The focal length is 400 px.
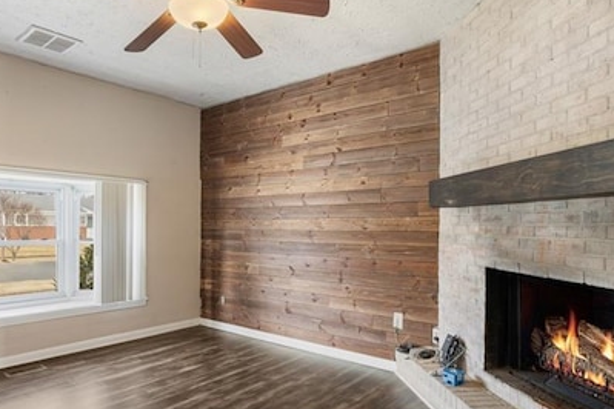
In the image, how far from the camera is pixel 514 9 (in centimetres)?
271

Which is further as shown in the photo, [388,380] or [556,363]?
[388,380]

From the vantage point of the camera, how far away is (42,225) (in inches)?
168

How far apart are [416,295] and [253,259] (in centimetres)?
203

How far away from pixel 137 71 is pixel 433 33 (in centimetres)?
284

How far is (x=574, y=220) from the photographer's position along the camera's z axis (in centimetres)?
217

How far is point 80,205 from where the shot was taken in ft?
15.0

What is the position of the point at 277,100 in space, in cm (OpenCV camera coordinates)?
(-36, -119, 479)

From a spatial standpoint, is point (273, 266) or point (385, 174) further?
point (273, 266)

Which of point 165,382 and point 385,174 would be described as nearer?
point 165,382

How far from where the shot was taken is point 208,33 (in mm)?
3407

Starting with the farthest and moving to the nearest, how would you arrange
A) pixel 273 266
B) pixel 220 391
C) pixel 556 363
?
pixel 273 266, pixel 220 391, pixel 556 363

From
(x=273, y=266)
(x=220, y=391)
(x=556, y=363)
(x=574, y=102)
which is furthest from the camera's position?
(x=273, y=266)

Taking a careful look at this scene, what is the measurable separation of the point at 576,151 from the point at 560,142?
613 millimetres

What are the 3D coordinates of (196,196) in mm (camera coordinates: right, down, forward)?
(-1515, -101, 5378)

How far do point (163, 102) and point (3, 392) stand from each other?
11.5 feet

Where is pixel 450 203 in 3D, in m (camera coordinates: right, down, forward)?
(0.94, 0.01, 2.79)

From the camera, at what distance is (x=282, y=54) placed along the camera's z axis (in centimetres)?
385

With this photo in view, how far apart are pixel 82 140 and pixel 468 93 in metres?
3.71

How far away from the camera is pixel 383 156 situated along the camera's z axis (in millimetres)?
3984

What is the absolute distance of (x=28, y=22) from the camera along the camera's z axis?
10.1 feet

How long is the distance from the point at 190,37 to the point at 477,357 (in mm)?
3378

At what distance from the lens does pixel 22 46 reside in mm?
3494
